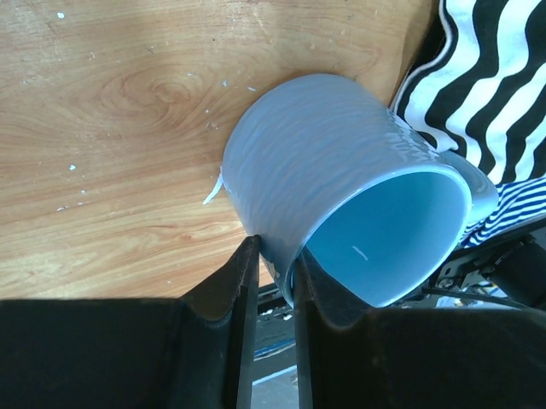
For this image, determine the depth of the light blue mug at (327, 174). Reply in plain English. I'd estimate 12.6 cm.
I'm aiming for the light blue mug: left or right from here? Reply in plain English. Pretty sure it's right.
